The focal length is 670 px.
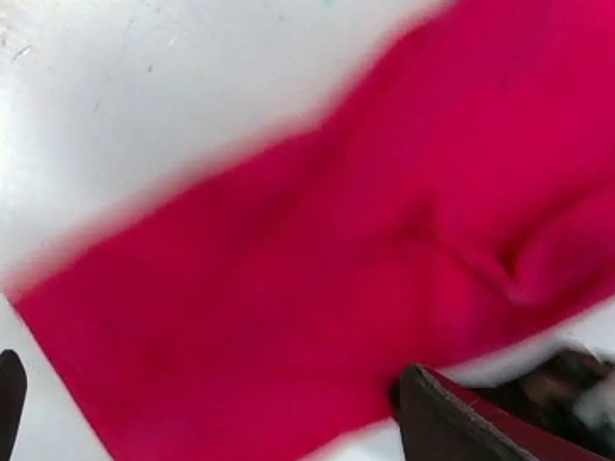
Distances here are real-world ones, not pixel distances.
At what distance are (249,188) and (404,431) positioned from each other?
0.580 feet

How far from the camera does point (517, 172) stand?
13.62 inches

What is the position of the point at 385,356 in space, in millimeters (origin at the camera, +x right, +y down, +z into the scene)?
(40, 66, 348)

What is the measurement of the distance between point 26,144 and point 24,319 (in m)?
0.079

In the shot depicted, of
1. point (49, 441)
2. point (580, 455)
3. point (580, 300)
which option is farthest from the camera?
point (580, 300)

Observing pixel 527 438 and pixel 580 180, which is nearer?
pixel 527 438

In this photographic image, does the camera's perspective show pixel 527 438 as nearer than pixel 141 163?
Yes

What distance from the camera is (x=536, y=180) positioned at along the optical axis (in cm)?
35.2

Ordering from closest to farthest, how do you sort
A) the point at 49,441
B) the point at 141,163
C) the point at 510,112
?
the point at 141,163
the point at 49,441
the point at 510,112

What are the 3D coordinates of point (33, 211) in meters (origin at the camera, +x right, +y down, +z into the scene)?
(-0.117, -0.009, 0.274)

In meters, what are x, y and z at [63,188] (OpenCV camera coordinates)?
(-0.104, -0.018, 0.276)

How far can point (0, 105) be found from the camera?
0.258 meters

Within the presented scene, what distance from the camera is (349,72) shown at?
1.000 ft

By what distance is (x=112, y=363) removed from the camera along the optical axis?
12.01 inches

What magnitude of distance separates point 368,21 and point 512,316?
0.565 feet

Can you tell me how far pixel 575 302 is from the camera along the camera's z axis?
37.8 cm

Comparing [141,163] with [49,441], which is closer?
[141,163]

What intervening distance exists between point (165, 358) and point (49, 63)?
0.142 m

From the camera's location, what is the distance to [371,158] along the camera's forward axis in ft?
1.030

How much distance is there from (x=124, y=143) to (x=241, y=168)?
5.3cm

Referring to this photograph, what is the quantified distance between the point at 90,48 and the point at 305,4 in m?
0.091

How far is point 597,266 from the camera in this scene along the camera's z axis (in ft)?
1.225

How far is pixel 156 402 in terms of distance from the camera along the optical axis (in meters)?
0.319
